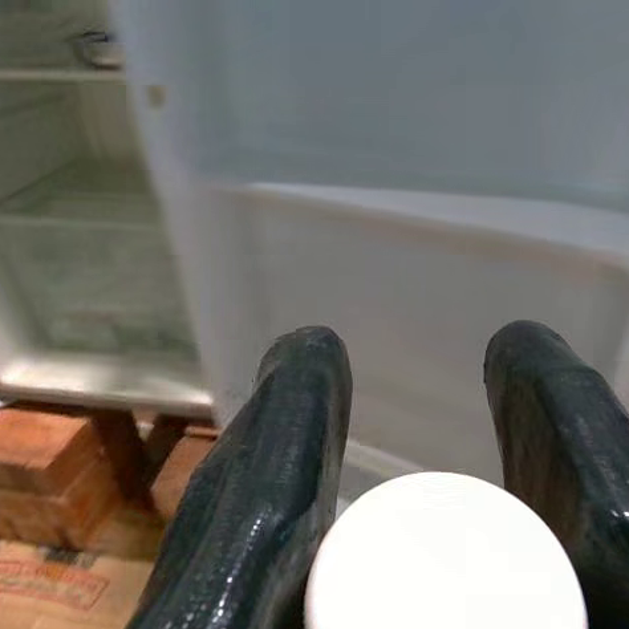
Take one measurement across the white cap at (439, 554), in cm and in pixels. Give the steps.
True size ≈ 2.7 cm
Opposite edges: (317, 554), (565, 554)
Size in the image = 565 - 317 = 248 px
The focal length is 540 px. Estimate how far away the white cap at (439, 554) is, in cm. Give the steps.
Depth = focal length * true size / size in the image = 540 * 2.7 / 248 = 5.9 cm
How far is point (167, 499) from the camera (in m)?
0.690
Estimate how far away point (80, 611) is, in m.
0.747
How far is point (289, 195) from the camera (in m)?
0.371
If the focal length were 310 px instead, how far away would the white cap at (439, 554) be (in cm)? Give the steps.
Depth = focal length * true size / size in the image = 310 * 2.7 / 248 = 3.4 cm
